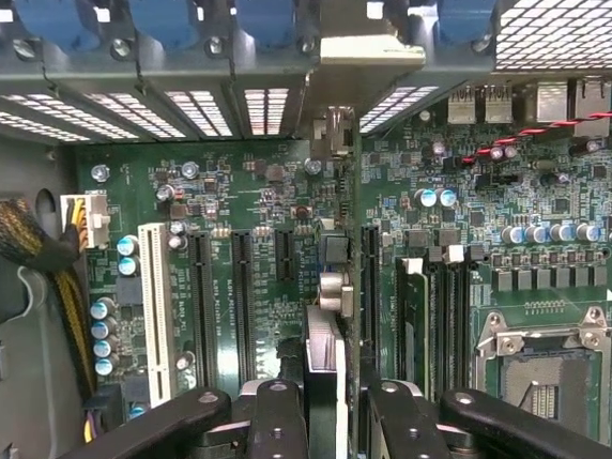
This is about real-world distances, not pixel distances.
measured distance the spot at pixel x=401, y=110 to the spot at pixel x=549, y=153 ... 11.7 centimetres
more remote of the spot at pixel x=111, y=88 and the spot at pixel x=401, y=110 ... The spot at pixel x=401, y=110
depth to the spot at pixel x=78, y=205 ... 17.2 centimetres
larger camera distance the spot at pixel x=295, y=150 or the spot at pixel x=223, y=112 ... The spot at pixel x=295, y=150
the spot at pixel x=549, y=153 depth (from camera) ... 21.6 centimetres
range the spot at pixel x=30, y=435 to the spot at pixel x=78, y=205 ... 9.2 centimetres
